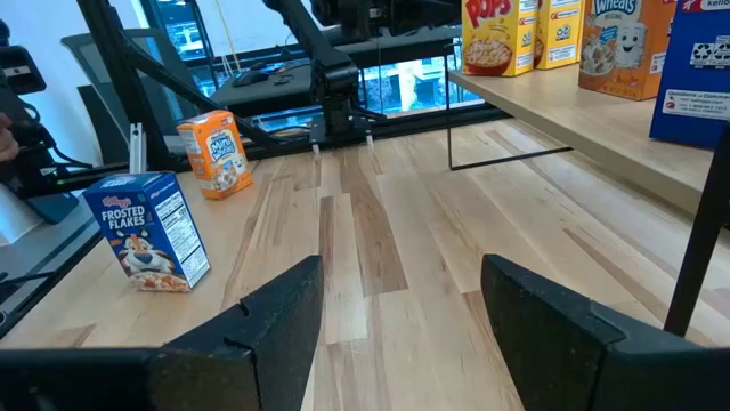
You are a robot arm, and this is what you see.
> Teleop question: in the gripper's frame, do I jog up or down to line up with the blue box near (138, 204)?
down
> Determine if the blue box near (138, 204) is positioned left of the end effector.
Yes
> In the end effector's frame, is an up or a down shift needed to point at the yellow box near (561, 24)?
up
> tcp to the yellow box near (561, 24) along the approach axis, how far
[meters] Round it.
0.36
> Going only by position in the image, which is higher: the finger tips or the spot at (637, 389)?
The finger tips
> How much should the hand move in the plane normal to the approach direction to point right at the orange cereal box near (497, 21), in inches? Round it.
5 to the right, 4 up
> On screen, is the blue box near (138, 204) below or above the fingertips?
Above
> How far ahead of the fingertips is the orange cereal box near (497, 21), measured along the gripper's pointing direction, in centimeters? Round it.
36
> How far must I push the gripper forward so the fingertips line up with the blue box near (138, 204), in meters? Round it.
0.23
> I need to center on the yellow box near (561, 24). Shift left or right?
right
